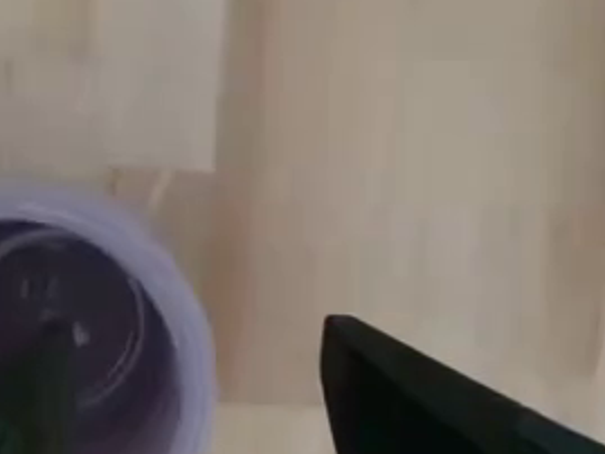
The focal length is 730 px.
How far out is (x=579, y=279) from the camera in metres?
0.27

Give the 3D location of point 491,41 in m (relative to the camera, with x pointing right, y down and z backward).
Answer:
(0.061, -0.062, -0.263)

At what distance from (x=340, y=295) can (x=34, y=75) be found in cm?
12.6

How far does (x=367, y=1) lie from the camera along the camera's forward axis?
25.3 centimetres

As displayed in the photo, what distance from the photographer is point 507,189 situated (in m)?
0.27

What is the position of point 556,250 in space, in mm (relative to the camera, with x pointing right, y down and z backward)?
(83, 8, -271)

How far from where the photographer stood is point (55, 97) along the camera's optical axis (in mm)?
230

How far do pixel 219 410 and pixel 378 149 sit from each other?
10.3 cm

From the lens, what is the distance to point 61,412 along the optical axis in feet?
0.28

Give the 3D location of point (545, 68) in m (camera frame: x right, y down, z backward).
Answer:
(0.079, -0.053, -0.267)

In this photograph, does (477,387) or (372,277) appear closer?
(477,387)

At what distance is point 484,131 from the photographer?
26.4 centimetres

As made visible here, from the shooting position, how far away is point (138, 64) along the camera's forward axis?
0.774 feet

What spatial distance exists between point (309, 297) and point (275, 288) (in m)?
0.01

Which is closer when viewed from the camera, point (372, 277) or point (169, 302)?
point (169, 302)

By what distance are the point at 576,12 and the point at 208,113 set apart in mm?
129

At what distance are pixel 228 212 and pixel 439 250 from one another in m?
0.07

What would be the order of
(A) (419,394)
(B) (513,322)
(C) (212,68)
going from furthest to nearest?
1. (B) (513,322)
2. (C) (212,68)
3. (A) (419,394)

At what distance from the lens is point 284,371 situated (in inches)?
9.90

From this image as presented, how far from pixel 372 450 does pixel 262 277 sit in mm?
157

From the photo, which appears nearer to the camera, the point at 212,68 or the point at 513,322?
the point at 212,68

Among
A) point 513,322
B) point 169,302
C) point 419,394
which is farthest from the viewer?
point 513,322

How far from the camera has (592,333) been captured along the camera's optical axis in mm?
275
